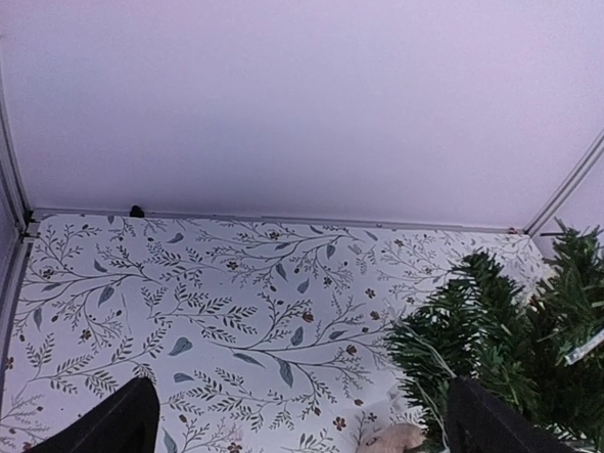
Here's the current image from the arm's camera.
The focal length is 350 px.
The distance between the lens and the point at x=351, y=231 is 610 millimetres.
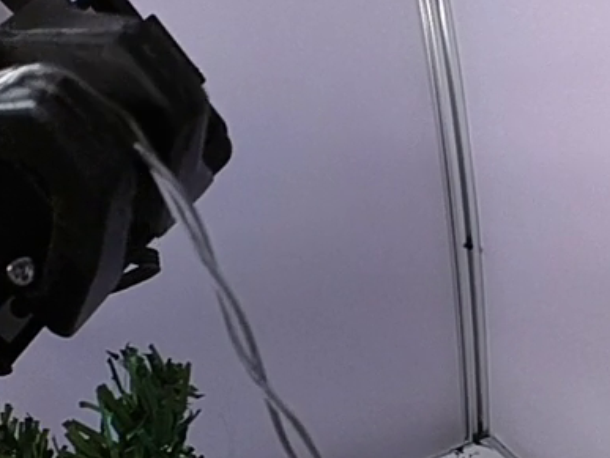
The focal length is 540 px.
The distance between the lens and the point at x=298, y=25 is 602 millimetres.
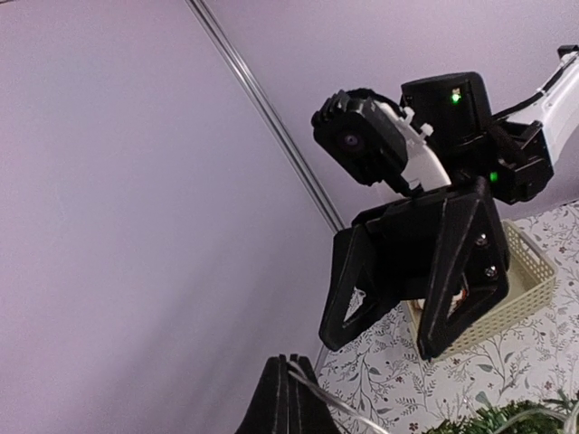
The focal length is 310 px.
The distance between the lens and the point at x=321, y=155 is 812 millimetres.
